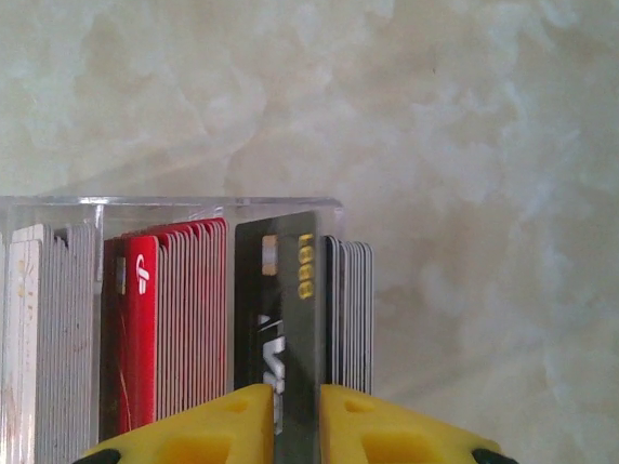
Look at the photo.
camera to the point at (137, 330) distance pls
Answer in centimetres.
10.9 cm
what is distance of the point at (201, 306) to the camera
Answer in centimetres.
10.6 cm
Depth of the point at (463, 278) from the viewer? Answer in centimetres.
19.1 cm
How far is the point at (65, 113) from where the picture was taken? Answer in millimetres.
163 mm
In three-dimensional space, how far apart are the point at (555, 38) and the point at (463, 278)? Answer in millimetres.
124 mm
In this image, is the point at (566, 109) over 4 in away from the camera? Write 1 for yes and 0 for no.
1
